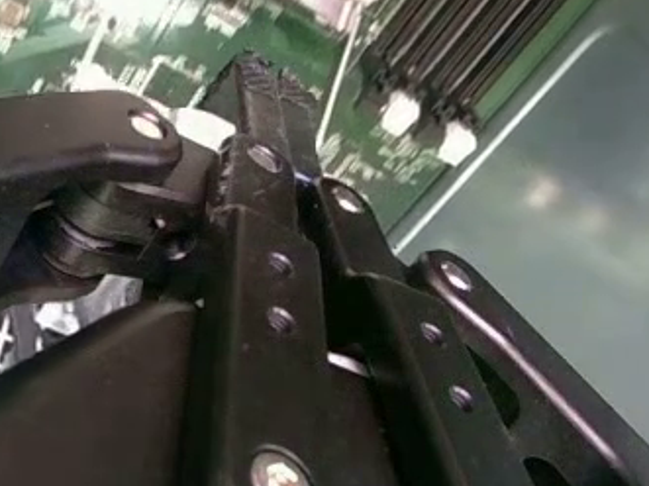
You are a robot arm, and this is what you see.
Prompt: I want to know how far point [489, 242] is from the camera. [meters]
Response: 0.228 meters

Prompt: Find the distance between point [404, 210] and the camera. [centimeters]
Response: 26.3 centimeters

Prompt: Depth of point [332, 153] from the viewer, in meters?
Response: 0.245 meters

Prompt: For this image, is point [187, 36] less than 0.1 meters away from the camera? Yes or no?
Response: No

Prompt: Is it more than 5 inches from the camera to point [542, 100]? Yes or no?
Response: Yes

